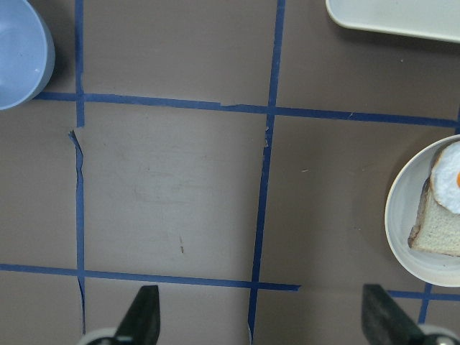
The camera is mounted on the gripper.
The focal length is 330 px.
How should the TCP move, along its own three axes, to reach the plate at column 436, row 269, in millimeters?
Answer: Go 260 mm right, 102 mm down and 278 mm forward.
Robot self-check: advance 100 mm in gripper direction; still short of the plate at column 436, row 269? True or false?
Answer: True
